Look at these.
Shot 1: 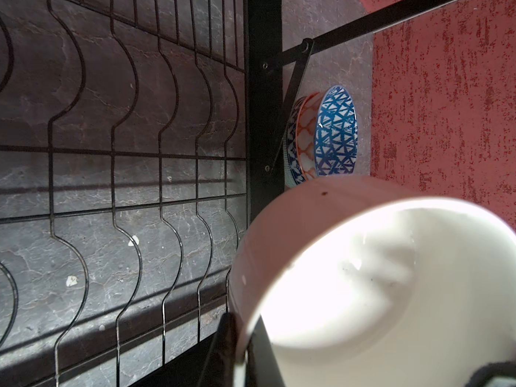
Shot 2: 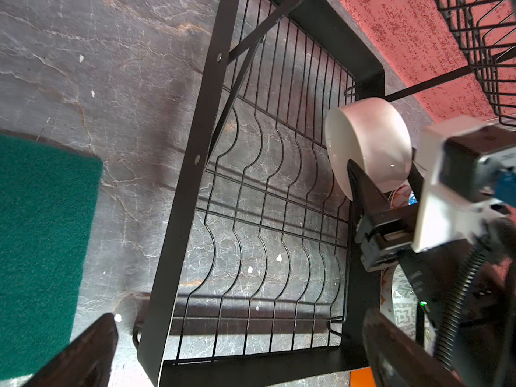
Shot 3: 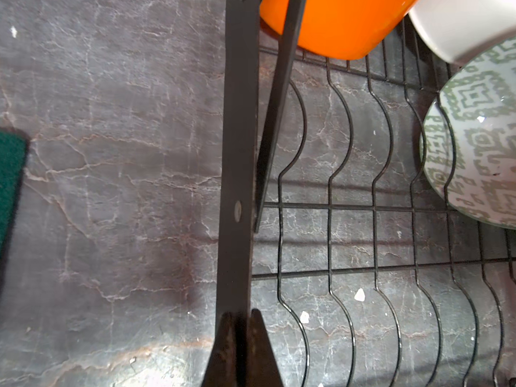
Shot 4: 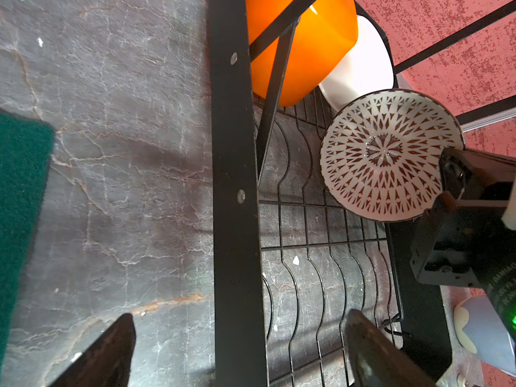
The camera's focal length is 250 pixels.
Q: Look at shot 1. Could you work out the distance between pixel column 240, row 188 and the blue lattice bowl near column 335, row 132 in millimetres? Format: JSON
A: {"result_mm": 146}
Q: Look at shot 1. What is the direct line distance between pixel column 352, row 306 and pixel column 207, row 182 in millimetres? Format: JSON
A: {"result_mm": 171}
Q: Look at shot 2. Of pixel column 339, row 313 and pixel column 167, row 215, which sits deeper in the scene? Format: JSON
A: {"result": "pixel column 339, row 313"}
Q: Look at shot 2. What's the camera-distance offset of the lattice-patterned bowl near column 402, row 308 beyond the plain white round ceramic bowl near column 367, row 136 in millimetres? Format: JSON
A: {"result_mm": 75}
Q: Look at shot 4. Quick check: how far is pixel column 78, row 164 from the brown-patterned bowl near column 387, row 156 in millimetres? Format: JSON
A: {"result_mm": 269}
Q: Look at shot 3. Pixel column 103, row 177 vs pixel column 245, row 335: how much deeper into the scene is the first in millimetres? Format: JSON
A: {"result_mm": 50}
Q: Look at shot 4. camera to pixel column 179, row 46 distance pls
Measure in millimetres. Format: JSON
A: {"result_mm": 214}
